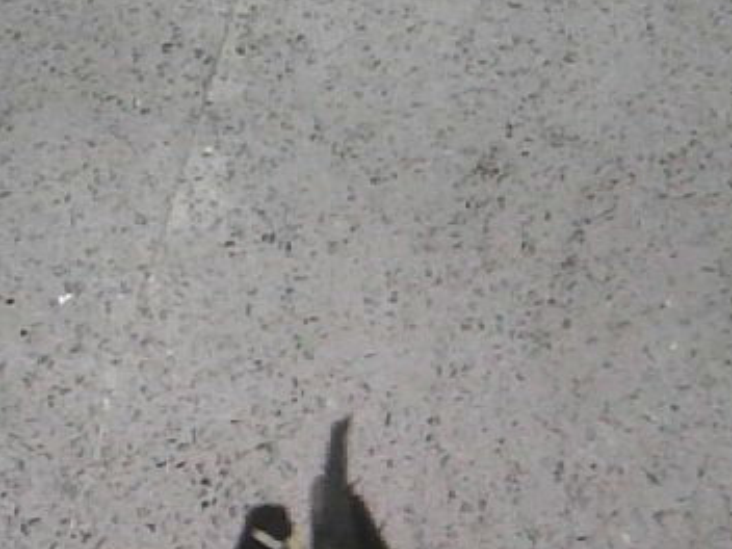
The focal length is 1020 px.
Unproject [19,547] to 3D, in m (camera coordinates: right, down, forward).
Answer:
(-0.081, 0.064, 0.235)

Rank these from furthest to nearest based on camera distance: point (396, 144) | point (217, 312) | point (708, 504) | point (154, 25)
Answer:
point (154, 25) > point (396, 144) > point (217, 312) > point (708, 504)

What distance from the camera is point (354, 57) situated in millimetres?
307

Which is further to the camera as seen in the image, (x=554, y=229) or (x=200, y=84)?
(x=200, y=84)

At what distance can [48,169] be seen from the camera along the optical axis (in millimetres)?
286

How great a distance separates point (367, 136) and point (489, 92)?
39 millimetres

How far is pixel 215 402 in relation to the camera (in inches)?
9.97

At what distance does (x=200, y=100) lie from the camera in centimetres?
29.8

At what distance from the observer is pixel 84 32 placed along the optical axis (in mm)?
310

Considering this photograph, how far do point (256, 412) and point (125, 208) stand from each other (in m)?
0.071

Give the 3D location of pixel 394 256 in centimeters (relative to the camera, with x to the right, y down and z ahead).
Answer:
(0.7, -0.5, 27.4)

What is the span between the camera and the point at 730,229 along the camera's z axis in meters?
0.280

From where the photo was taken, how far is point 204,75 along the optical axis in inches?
11.93

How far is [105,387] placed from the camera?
10.02 inches

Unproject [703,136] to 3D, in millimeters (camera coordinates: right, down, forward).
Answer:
(93, -38, 295)

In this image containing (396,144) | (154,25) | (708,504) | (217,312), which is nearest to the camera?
(708,504)

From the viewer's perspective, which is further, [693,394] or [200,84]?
[200,84]

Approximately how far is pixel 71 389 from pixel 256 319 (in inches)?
1.98

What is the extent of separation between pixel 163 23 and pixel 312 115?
58 mm

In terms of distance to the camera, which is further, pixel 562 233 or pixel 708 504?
pixel 562 233

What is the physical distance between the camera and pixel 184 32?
1.020 ft

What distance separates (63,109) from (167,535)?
13.2 centimetres

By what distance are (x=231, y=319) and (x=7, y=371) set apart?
59 mm
